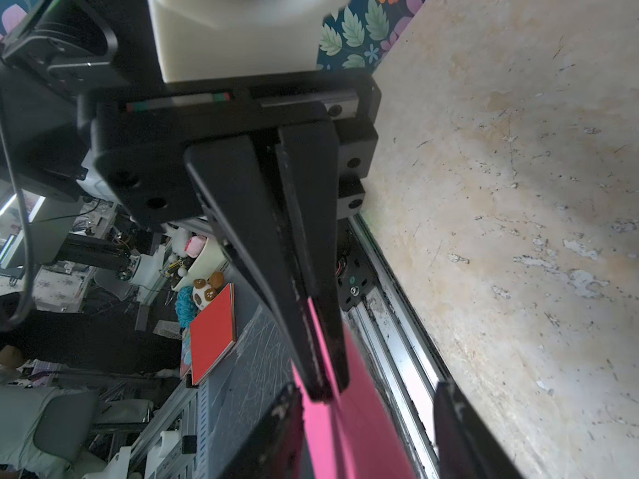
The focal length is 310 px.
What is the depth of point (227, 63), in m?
0.10
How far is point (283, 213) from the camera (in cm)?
9.9
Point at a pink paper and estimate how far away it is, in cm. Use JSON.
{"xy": [362, 467], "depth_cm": 8.1}
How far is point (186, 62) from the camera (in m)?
0.10
